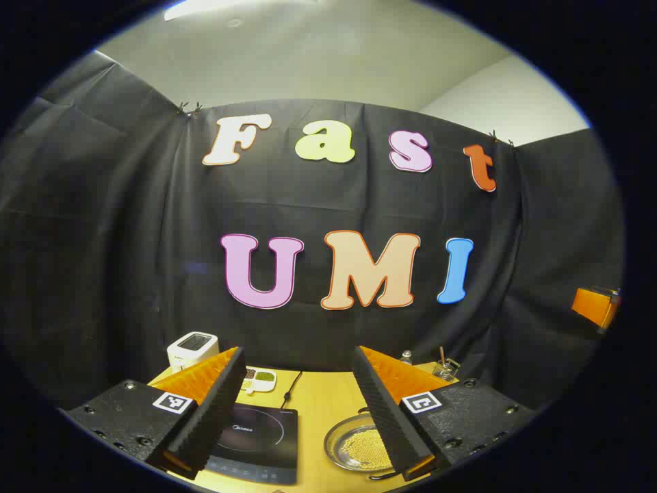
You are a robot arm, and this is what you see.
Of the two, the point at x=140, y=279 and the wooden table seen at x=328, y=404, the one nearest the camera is the wooden table seen at x=328, y=404.
